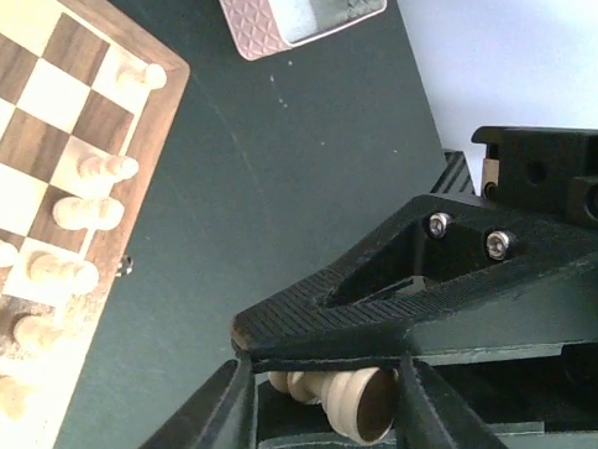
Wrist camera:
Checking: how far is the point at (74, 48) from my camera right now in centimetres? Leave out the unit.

28

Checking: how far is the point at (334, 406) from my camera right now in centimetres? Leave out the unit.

9

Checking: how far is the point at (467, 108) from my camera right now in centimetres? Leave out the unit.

67

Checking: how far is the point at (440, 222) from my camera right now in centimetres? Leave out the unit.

13

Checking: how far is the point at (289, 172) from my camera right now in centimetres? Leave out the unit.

45

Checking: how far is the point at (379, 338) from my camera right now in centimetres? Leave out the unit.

9

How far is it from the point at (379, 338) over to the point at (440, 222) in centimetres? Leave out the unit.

5

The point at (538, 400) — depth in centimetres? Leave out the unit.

11

